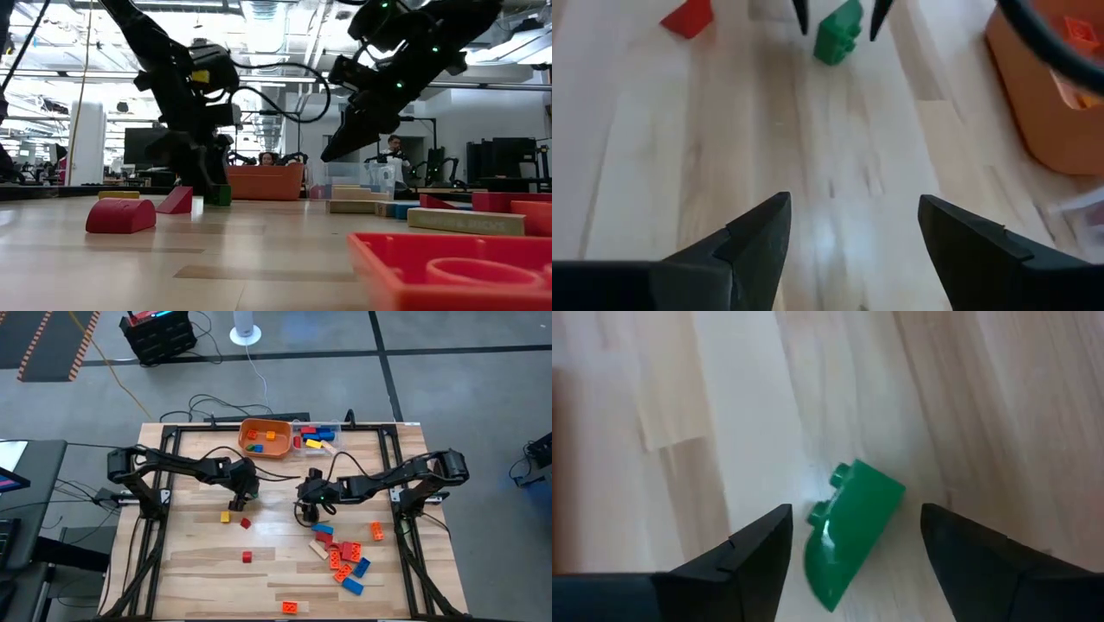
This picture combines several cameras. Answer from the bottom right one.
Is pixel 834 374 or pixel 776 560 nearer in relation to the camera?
pixel 776 560

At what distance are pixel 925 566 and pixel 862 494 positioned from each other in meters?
0.046

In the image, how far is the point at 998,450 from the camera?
0.116m

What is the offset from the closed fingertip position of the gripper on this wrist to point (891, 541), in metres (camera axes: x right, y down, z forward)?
(0.016, 0.012, 0.011)

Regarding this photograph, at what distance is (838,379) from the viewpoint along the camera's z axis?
0.424 feet

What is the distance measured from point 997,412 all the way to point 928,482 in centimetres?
4.1

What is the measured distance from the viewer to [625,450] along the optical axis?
0.144 m

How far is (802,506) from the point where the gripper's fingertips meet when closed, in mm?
29

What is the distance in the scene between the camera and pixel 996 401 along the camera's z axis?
118 millimetres

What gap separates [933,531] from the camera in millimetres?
95

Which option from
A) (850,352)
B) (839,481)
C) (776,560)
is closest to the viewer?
(776,560)

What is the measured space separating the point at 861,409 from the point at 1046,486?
0.083 metres

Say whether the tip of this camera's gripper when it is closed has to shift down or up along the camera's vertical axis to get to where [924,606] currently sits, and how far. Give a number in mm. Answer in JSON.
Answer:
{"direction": "down", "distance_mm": 39}

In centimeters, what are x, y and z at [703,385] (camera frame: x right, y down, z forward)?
(-6.4, -4.2, 14.0)

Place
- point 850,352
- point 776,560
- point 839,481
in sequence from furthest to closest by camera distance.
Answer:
1. point 850,352
2. point 839,481
3. point 776,560

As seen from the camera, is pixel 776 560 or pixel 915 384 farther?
pixel 915 384

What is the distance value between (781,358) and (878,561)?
0.104 m

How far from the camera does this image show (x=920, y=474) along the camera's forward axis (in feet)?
0.396

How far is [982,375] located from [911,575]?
0.091 meters

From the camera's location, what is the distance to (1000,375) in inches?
4.67

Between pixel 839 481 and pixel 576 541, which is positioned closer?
pixel 839 481

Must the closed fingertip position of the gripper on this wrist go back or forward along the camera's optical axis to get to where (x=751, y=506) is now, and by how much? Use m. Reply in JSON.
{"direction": "forward", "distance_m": 0.021}

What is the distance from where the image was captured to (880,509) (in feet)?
0.334

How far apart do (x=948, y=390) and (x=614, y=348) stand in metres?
0.174

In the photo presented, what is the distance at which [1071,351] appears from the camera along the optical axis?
115mm

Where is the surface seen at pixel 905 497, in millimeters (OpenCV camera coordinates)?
(33, 12, 121)

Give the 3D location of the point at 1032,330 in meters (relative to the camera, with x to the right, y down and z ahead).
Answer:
(0.086, -0.059, 0.118)
